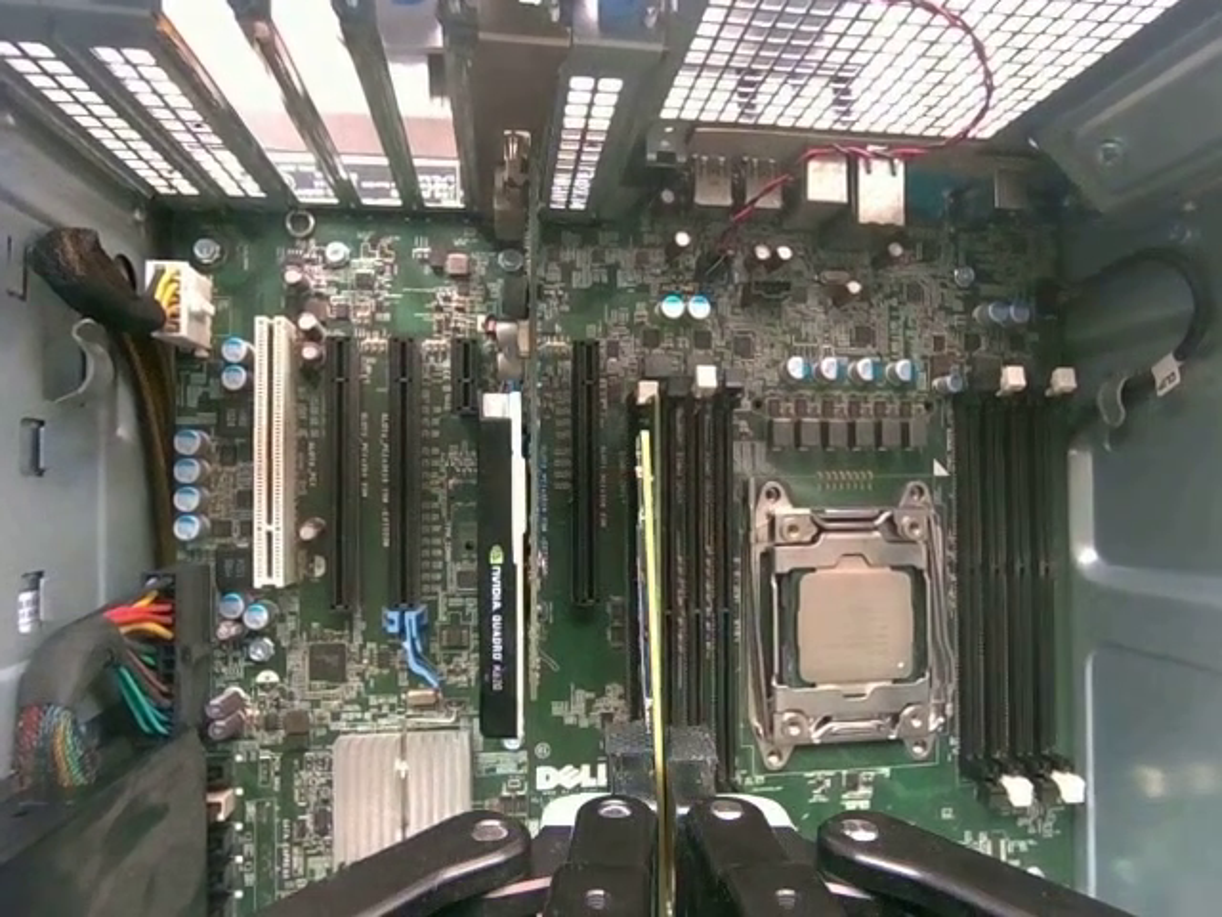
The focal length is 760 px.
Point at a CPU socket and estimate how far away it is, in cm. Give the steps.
Position in the image: (850, 633)
Edge pixels: (838, 508), (855, 741)
Size in pixels = √((855 - 838)² + (741 - 508)²) = 234 px
Real size ≈ 8.4 cm
Depth = focal length × real size / size in pixels = 760 × 8.4 / 234 = 27.3 cm
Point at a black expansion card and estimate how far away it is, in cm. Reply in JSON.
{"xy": [501, 575], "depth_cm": 19.1}
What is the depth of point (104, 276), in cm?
19.3
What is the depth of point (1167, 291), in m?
0.247
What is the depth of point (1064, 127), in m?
0.229
